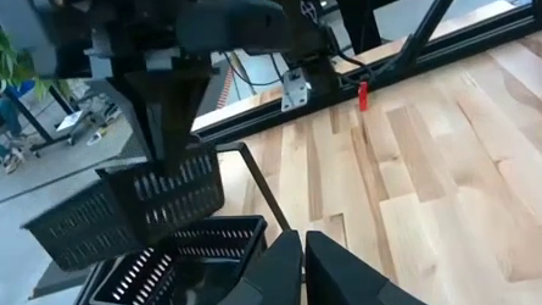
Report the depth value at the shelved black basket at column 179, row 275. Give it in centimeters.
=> 45.0 centimeters
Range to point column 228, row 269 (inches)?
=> 16.7 inches
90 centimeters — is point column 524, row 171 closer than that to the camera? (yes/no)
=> Yes
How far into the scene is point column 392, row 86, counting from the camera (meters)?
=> 0.687 meters
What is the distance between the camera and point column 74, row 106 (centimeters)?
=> 503.7 centimeters
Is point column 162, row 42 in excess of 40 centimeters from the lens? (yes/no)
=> No
